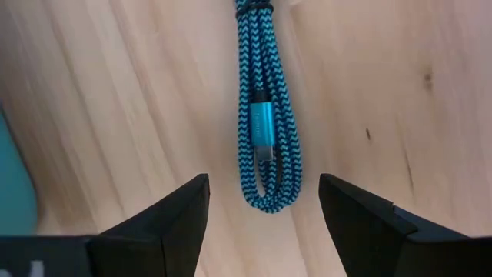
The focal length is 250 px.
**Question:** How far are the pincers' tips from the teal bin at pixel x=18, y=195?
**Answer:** about 14.6 cm

